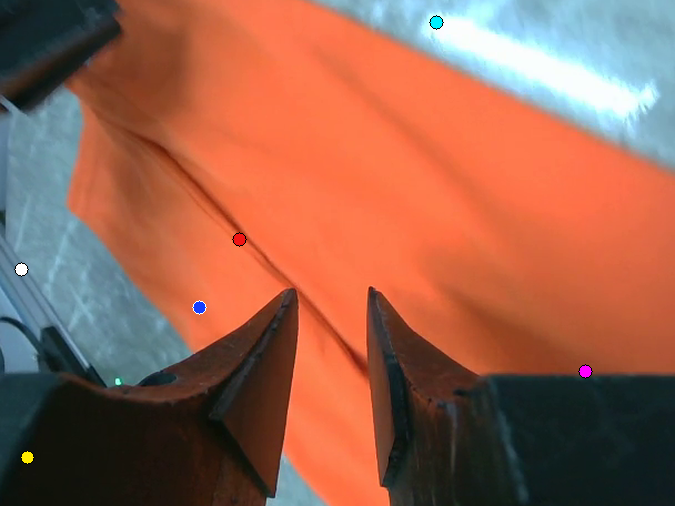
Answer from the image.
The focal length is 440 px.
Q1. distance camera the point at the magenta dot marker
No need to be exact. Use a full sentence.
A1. Along the camera's viewing axis, the point at the magenta dot marker is 151 millimetres out.

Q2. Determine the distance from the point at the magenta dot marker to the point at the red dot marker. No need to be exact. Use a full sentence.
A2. The distance separating the point at the magenta dot marker and the point at the red dot marker is roughly 179 millimetres.

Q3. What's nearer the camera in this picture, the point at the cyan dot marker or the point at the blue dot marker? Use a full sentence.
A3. Of the point at the cyan dot marker and the point at the blue dot marker, the lower depth value goes to the point at the cyan dot marker.

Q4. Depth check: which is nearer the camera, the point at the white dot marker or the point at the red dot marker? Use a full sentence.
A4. In this photo, of the point at the white dot marker and the point at the red dot marker, the one closer to the camera is the point at the red dot marker.

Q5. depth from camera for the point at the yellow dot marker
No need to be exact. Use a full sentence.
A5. Seen from the camera, the point at the yellow dot marker lies at a depth of 33 millimetres.

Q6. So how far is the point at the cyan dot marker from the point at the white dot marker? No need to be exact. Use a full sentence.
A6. The actual distance between the point at the cyan dot marker and the point at the white dot marker is close to 539 millimetres.

